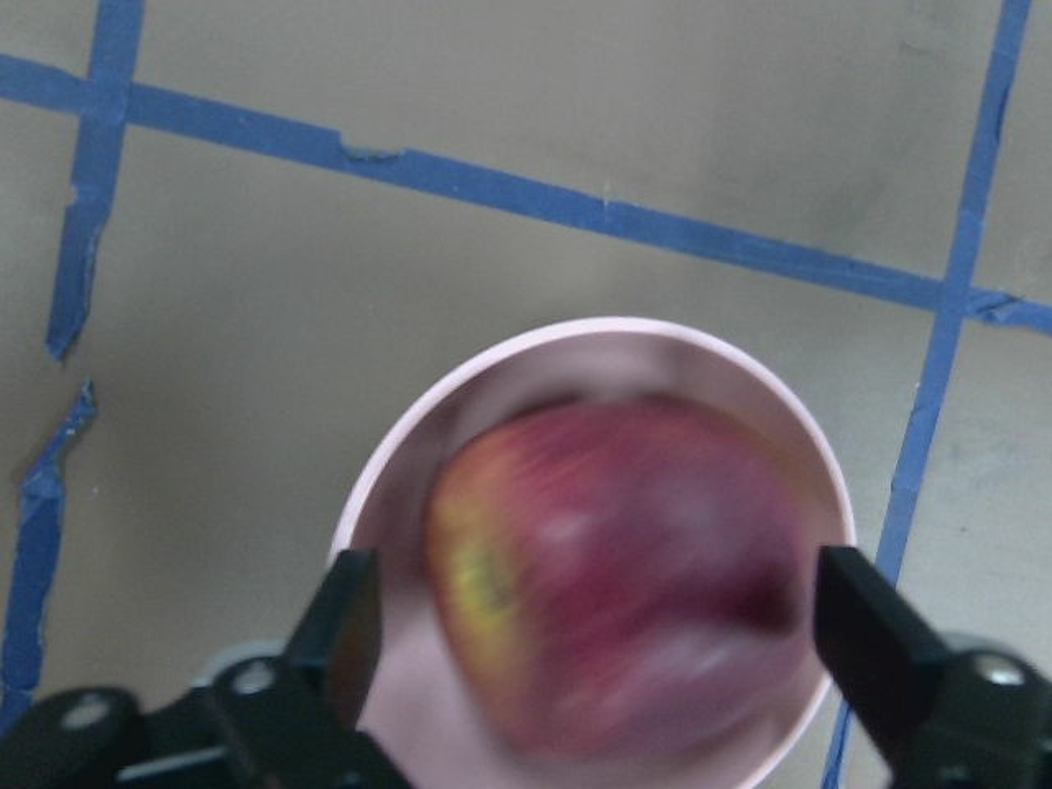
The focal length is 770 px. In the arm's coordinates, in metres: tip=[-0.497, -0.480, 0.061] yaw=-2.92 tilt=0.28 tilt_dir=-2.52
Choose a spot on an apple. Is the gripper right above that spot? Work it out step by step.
Apple: at (615, 546)
Where the gripper would land: (594, 578)
Gap right in the picture ≈ 0.001 m
Gap up in the picture ≈ 0.009 m
Picture right, in the arm's axes = (cos(yaw), sin(yaw)) = (cos(-2.92), sin(-2.92)) = (-0.976, -0.220)
Picture up, in the arm's axes = (-sin(yaw), cos(yaw)) = (0.220, -0.976)
Move = gap right * picture right + gap up * picture up = 0.001 * (-0.976, -0.220) + 0.009 * (0.220, -0.976) = (0.001, -0.009) m
Goal = tip + move = (-0.497, -0.480) + (0.001, -0.009) = (-0.496, -0.489) m
Length of the move = sqrt(0.001^2 + (-0.009)^2) = 0.009 m
Lined up (within 0.02 m)? 0.009 < 0.02, so yes
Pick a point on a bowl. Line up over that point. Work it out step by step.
Bowl: at (421, 714)
Where the gripper would land: (594, 578)
Gap right in the picture ≈ -0.032 m
Gap up in the picture ≈ -0.053 m
Picture right, in the arm's axes = (cos(yaw), sin(yaw)) = (cos(-2.92), sin(-2.92)) = (-0.976, -0.220)
Picture up, in the arm's axes = (-sin(yaw), cos(yaw)) = (0.220, -0.976)
Move = gap right * picture right + gap up * picture up = -0.032 * (-0.976, -0.220) + (-0.053) * (0.220, -0.976) = (0.020, 0.059) m
Goal = tip + move = (-0.497, -0.480) + (0.020, 0.059) = (-0.477, -0.421) m
Length of the move = sqrt(0.020^2 + 0.059^2) = 0.062 m
Lined up to begin with (within 0.02 m)? 0.062 >= 0.02, so no
